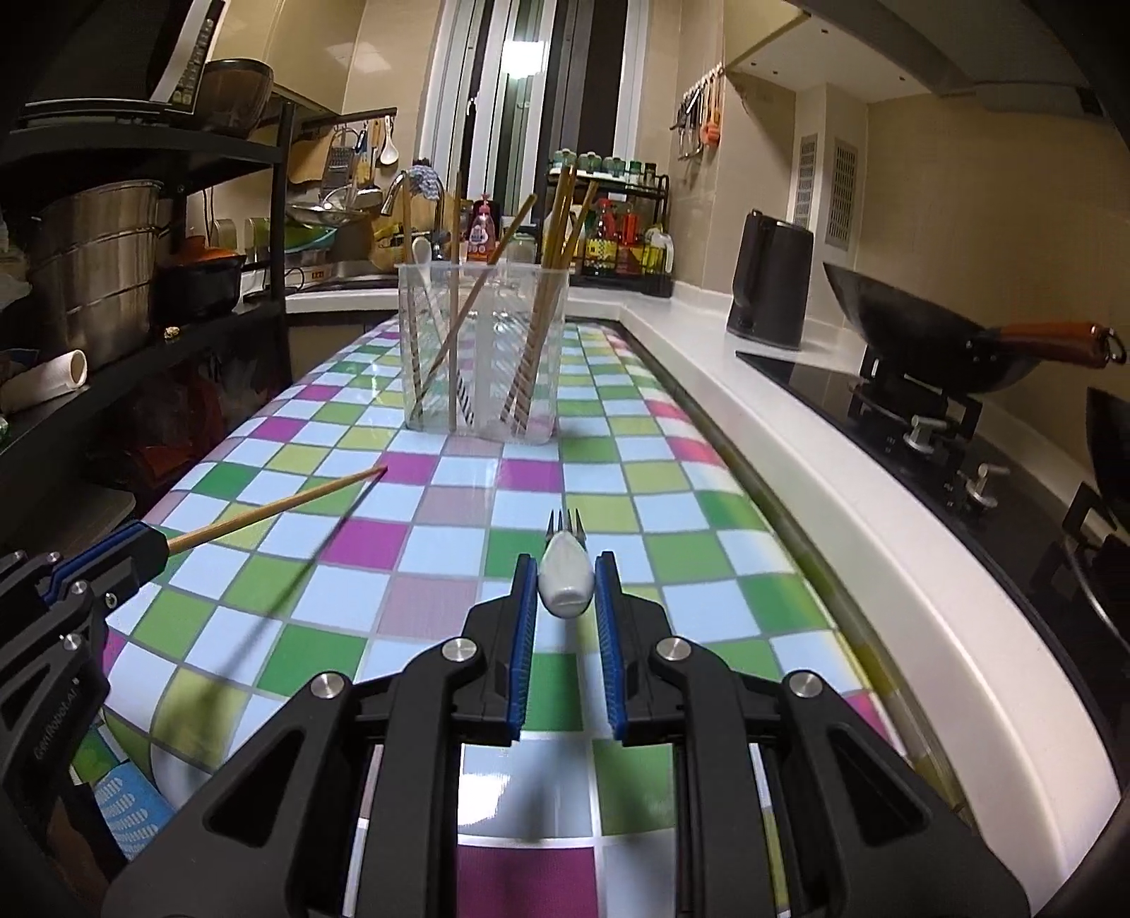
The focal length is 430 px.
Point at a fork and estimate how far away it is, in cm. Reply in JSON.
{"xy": [563, 572], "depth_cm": 12.2}
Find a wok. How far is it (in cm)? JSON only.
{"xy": [927, 342], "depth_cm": 33.6}
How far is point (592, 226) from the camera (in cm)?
119.9
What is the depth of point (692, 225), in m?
1.039
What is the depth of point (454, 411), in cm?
38.4
